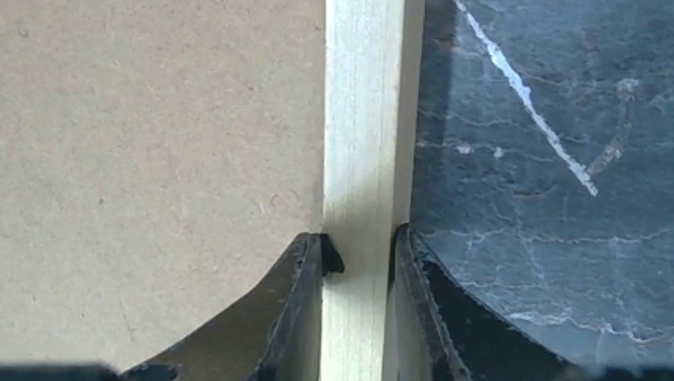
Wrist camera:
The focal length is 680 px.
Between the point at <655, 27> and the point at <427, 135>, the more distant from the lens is the point at <427, 135>.
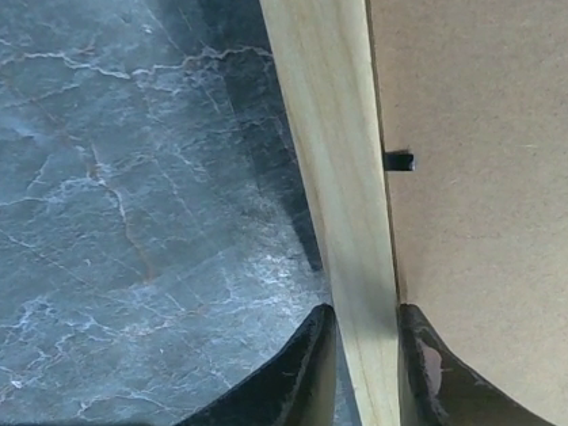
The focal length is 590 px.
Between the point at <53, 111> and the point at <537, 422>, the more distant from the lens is the point at <53, 111>.
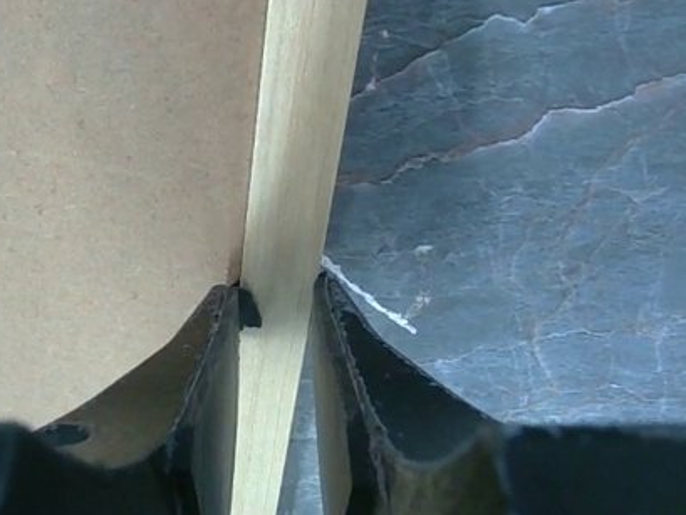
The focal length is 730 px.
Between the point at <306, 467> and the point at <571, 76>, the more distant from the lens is the point at <306, 467>.
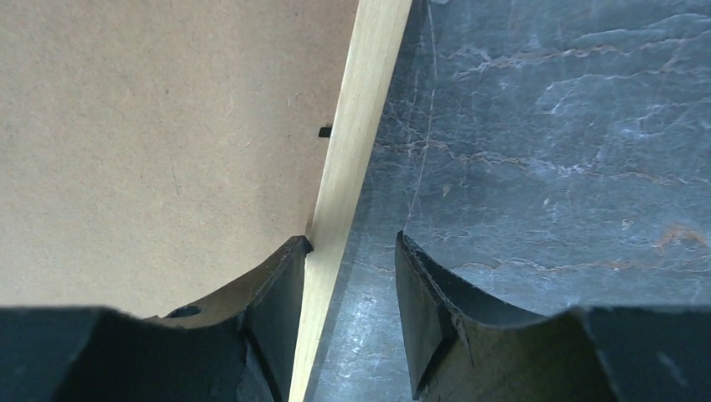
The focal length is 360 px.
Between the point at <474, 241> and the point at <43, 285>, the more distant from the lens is the point at <43, 285>.
